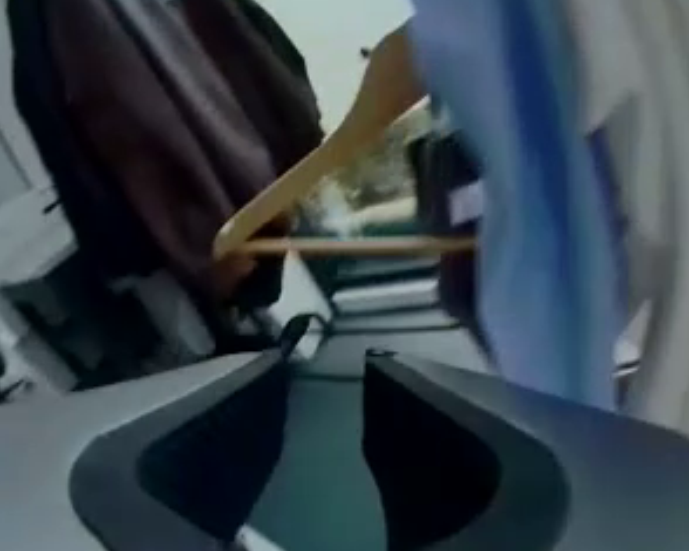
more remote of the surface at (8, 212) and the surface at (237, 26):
The surface at (8, 212)
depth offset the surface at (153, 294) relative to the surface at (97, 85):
34.4 centimeters
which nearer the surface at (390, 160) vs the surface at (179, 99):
The surface at (179, 99)
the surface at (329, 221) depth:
141.4 centimeters
